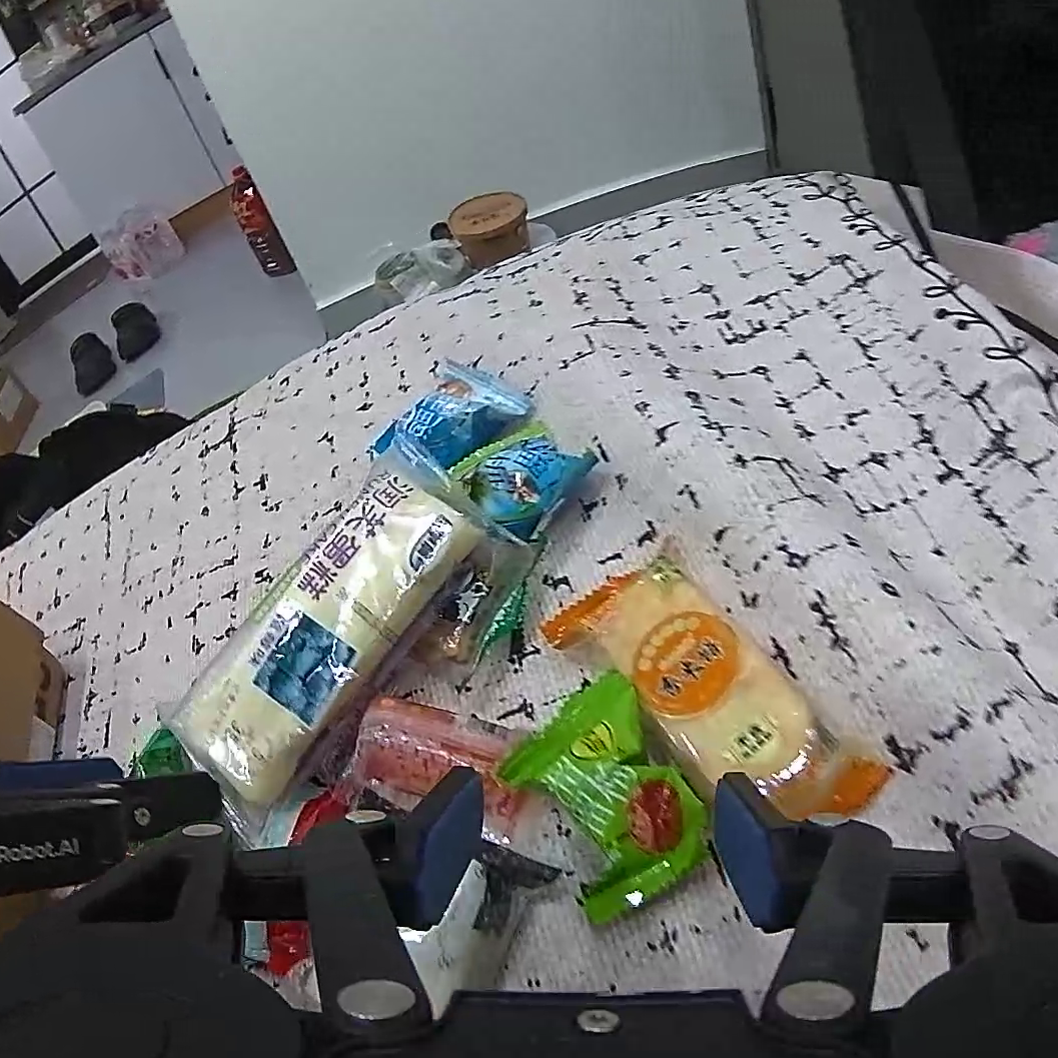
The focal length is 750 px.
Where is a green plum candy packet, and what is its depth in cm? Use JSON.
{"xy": [630, 806], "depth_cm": 18.9}
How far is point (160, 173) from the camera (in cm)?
178.1
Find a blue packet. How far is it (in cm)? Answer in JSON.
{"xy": [468, 408], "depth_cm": 28.7}
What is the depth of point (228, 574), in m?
0.32
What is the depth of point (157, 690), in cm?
29.2
